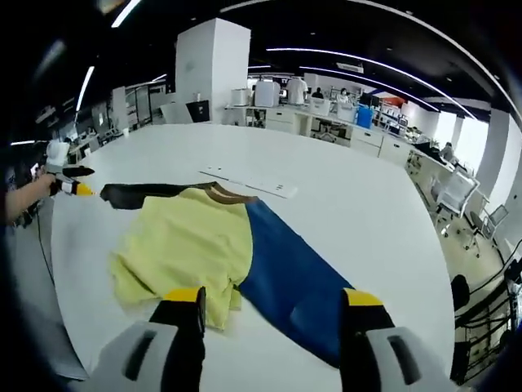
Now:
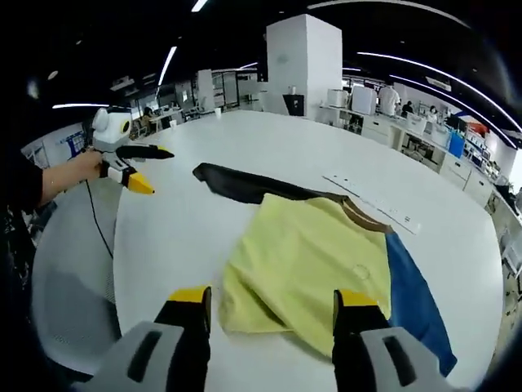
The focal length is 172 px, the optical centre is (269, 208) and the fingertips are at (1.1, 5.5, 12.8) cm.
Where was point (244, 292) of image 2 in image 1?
[127, 273]
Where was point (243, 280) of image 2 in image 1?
[125, 264]
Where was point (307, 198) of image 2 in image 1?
[179, 192]
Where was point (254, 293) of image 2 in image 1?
[132, 273]
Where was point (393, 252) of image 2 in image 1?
[256, 218]
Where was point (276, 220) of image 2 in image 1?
[153, 216]
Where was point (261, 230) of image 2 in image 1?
[139, 226]
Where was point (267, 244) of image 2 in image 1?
[143, 236]
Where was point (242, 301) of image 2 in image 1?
[126, 279]
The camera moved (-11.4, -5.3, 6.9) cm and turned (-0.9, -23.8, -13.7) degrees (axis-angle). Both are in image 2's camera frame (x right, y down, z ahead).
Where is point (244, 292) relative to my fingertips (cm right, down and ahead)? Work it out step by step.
Same point in image 1: (127, 273)
Lens distortion: noticeable, but triangulation still works here
Corrected for the turn = (127, 273) rotated by (0.9, 23.8, 13.7) degrees = (212, 236)
Disparity in y = 236 - 292 = -56 px
Pixels from centre = 236 - 208 = 28 px
Depth = (focal length * move down - pixels from centre * move ahead) / disparity = (172 * (-5.3) - 28 * 6.9) / (-56) = (-911.6 - 193.2) / (-56) = -1104.8 / (-56) = 19.7 cm
Right of the camera ~ -3.1 cm
Down from the camera ~ 10.6 cm
Offset = (right, down, depth) - fingertips = (-3.1, 10.6, 19.7) - (1.1, 5.5, 12.8) = (-4.2, 5.1, 6.9) cm
Between the fingers? no
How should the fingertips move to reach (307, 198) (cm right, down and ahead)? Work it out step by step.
Same point in image 1: (179, 192)
Lens distortion: too large to triangulate
Depth by eye ~ 36.3 cm
Right of the camera ~ 8.1 cm
Down from the camera ~ -2.3 cm
Offset = (right, down, depth) - fingertips = (8.1, -2.3, 36.3) - (1.1, 5.5, 12.8) = (7.0, -7.8, 23.5) cm
Between the fingers? no
